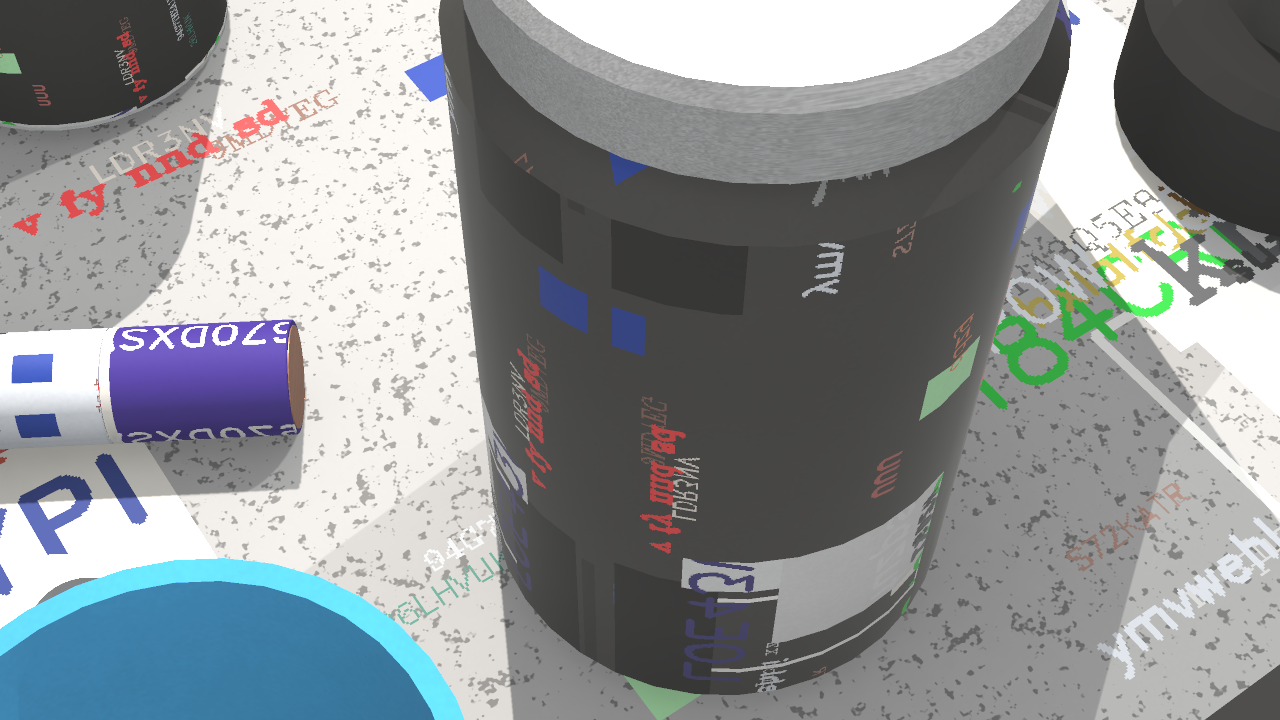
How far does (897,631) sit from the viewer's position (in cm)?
30.6

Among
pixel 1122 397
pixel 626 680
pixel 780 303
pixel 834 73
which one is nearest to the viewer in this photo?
pixel 834 73

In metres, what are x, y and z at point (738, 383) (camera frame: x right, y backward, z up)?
(0.012, -0.222, -0.003)

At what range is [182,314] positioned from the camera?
0.35 m

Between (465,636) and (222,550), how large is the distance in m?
0.05

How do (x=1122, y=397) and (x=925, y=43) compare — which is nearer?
(x=925, y=43)

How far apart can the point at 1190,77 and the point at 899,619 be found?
121 millimetres

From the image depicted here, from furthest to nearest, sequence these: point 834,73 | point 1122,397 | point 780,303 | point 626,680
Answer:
point 1122,397 > point 626,680 > point 780,303 > point 834,73

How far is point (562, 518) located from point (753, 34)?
0.319ft

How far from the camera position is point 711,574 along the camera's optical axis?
26.1 cm

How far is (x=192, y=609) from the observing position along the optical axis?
208 millimetres

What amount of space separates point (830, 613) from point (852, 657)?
22 millimetres

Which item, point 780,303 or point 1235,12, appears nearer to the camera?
point 780,303

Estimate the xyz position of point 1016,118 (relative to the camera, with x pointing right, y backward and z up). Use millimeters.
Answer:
(44, -209, 28)

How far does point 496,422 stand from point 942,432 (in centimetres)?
6.6

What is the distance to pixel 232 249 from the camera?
0.36 metres

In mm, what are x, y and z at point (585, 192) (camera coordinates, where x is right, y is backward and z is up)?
(-6, -203, 19)

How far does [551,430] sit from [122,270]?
0.14m

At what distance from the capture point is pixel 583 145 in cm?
20.3

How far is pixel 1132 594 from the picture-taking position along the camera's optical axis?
0.31m

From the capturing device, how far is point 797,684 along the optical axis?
11.83 inches

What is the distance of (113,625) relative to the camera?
20.6 cm
